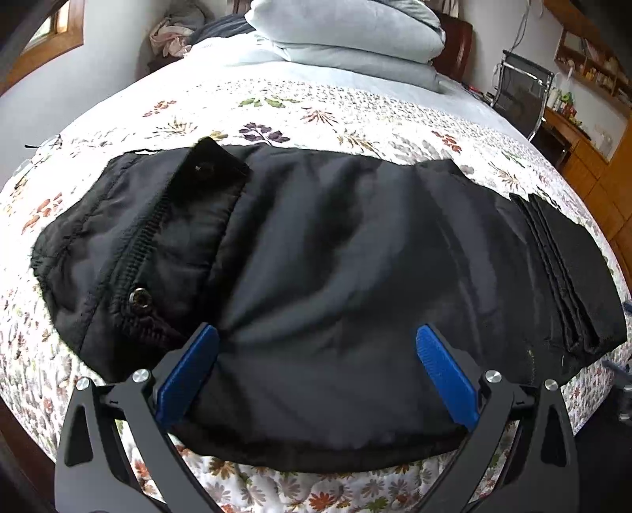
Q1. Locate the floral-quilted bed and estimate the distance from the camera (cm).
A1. column 355, row 115, 39.7 centimetres

